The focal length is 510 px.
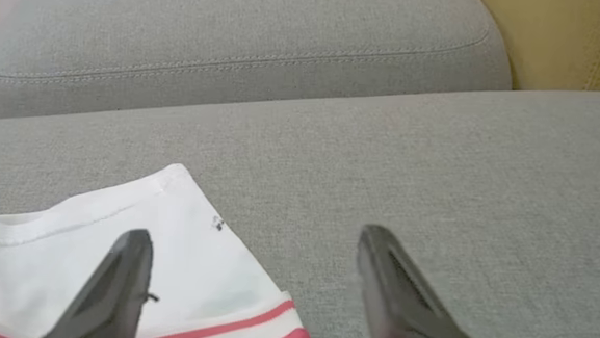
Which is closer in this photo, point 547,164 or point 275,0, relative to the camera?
point 547,164

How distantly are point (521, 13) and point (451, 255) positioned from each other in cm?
39.0

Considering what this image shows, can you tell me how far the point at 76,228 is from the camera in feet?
0.77

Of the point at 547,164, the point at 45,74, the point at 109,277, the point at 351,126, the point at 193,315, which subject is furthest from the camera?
the point at 45,74

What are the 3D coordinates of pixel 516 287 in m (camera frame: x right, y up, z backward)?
(0.092, -0.051, -0.226)

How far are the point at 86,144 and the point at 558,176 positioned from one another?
275 mm

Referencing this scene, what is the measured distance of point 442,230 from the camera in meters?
0.25

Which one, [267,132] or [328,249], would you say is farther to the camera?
[267,132]

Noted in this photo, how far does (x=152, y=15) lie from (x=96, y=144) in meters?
0.24

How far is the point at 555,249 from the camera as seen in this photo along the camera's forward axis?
0.25 m

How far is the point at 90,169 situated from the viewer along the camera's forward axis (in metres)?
0.28

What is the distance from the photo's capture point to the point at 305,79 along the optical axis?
0.48 m

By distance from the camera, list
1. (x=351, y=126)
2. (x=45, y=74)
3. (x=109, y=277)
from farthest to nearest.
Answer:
(x=45, y=74), (x=351, y=126), (x=109, y=277)

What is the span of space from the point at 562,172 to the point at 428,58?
228 millimetres

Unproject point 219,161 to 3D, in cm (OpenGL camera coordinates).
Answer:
(-4.6, 0.4, -29.1)

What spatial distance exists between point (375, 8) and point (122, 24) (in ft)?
0.81

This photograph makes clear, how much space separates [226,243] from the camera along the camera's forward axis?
22.2cm

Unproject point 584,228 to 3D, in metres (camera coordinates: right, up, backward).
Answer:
(0.137, -0.029, -0.259)

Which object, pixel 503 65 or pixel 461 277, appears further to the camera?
pixel 503 65

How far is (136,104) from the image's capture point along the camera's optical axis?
0.47 m

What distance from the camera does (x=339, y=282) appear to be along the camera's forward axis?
0.22m

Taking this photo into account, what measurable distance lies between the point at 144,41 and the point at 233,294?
35.3 centimetres

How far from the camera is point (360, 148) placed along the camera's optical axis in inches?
12.18
